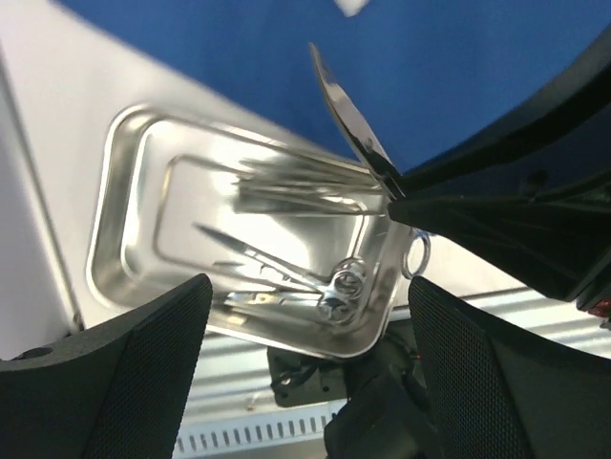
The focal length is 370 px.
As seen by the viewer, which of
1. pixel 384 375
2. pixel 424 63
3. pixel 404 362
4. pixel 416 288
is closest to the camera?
pixel 416 288

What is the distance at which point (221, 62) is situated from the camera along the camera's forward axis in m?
0.28

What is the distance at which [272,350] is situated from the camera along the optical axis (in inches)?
13.84

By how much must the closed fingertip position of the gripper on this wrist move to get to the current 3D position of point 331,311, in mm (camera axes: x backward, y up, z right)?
(-199, -53, 20)

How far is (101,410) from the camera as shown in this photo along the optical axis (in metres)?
0.07

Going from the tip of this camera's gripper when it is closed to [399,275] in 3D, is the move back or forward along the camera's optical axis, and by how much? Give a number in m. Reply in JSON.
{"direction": "forward", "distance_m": 0.155}

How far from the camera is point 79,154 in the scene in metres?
0.30

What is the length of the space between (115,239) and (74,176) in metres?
0.06

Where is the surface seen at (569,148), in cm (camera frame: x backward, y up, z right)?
(-9.3, 2.1, 6.5)

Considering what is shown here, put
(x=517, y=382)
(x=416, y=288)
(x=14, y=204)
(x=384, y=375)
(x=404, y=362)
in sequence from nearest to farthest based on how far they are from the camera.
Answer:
(x=517, y=382)
(x=416, y=288)
(x=384, y=375)
(x=404, y=362)
(x=14, y=204)

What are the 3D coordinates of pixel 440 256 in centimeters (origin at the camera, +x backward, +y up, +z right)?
(-34.5, -2.3, 12.0)

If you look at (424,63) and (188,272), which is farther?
(188,272)

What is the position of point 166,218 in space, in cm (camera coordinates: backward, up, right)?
(-31.6, 1.2, -12.4)

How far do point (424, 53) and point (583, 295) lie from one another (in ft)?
0.78

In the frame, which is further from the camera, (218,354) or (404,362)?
(218,354)

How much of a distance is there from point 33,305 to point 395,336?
341mm

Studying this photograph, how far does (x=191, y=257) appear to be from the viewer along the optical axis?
1.070 ft

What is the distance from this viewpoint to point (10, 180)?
0.32m

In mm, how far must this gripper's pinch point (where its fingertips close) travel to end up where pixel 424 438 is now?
135

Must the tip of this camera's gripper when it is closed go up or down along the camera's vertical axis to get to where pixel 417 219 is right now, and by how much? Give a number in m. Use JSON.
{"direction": "up", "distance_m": 0.026}

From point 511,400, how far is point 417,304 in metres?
0.06

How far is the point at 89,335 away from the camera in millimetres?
86

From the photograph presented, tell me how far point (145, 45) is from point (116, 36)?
0.070 ft

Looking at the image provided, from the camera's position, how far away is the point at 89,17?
0.893 feet

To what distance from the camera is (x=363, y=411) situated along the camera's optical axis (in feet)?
0.78

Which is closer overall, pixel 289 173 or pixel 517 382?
pixel 517 382

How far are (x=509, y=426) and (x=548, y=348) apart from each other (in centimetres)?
1.8
